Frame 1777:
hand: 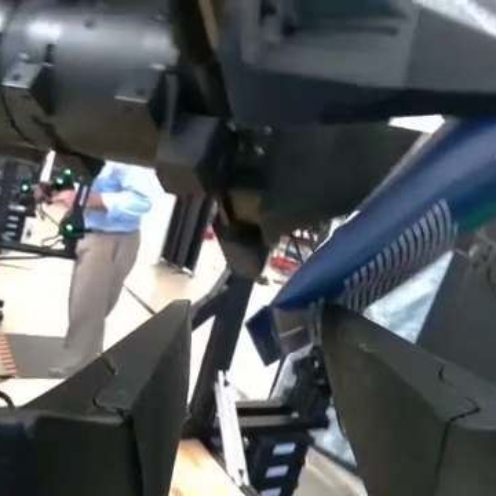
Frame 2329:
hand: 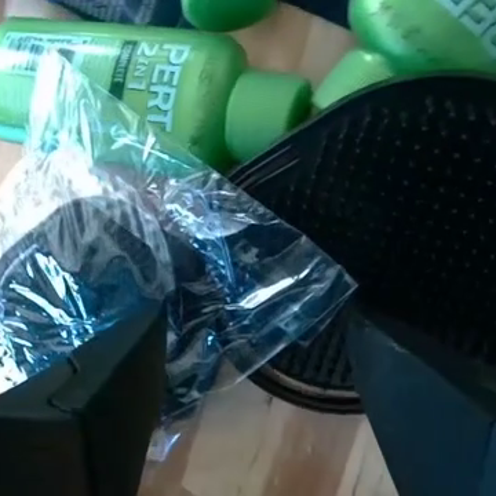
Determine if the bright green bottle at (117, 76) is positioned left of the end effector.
Yep
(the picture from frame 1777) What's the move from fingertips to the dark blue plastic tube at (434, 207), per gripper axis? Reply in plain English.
4.2 cm to the right, 2.9 cm up and 0.7 cm forward from the fingertips.
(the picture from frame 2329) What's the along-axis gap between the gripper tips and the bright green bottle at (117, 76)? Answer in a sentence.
That'd be 3.1 cm.
